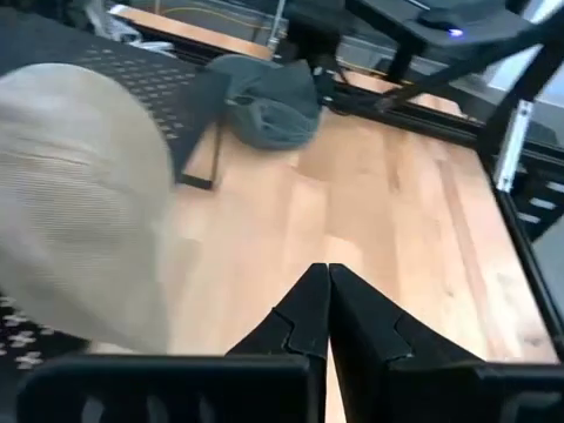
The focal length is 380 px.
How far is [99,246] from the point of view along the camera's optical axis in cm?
13.7

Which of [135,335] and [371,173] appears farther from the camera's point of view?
[371,173]

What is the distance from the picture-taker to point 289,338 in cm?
6.3

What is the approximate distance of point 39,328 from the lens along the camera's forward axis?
0.165 meters

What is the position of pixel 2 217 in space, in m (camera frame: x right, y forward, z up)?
(-0.093, 0.126, -0.002)

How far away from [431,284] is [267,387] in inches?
18.04

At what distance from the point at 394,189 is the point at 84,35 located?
427 mm

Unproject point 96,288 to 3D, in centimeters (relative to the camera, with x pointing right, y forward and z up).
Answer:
(-6.7, 13.7, -2.8)

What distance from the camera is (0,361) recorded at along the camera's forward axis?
6.03 inches

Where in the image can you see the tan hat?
[44,201]

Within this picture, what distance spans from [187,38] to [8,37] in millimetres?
398

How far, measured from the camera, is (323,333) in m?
0.067

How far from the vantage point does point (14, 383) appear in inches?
5.84

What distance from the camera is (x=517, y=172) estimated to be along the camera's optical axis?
0.711 metres

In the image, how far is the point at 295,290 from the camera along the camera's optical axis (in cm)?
8.6

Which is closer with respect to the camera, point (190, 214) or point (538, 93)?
point (190, 214)

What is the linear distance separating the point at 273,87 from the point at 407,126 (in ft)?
0.848

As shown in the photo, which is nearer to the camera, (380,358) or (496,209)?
(380,358)
